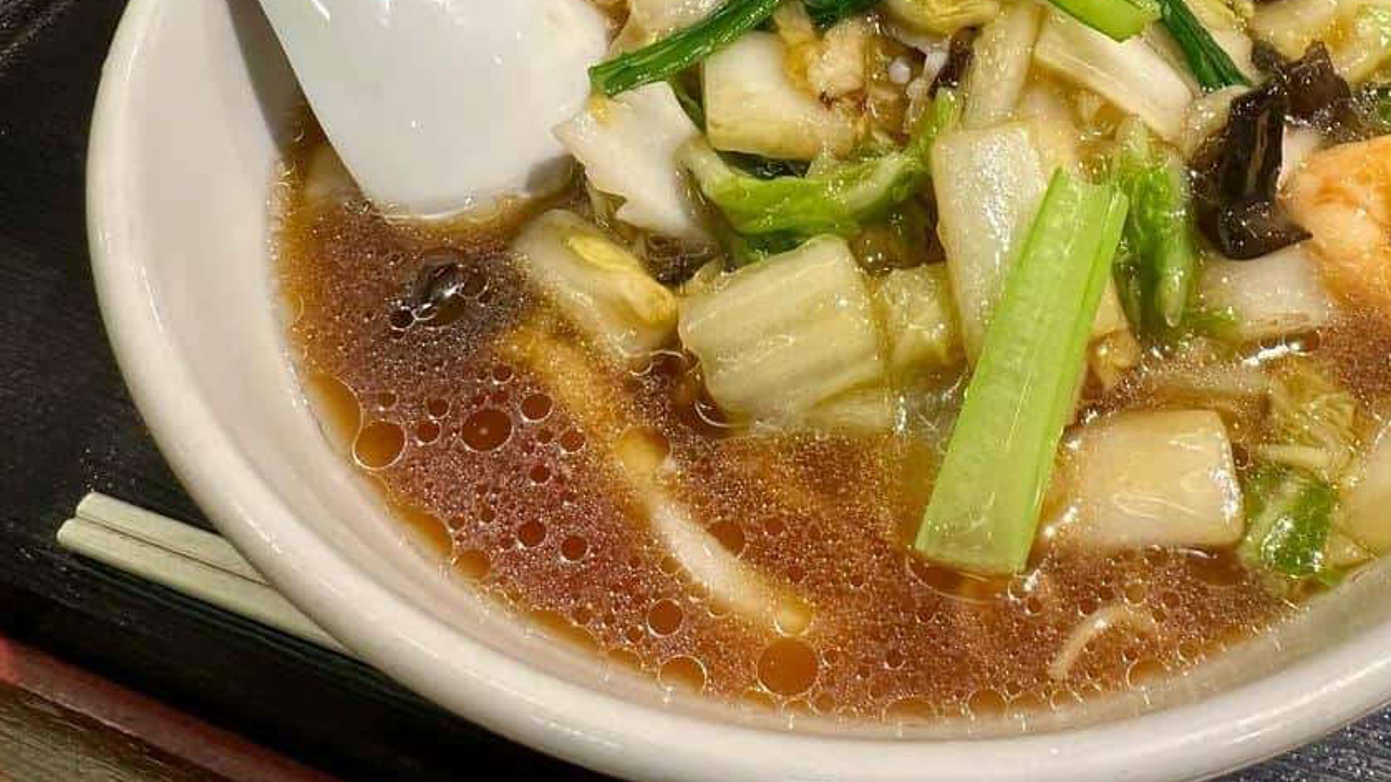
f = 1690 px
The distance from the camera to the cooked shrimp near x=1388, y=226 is 10 inches.
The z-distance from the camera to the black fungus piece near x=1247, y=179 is 9 inches.
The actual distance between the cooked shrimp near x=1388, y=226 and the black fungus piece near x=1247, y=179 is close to 1 inch.
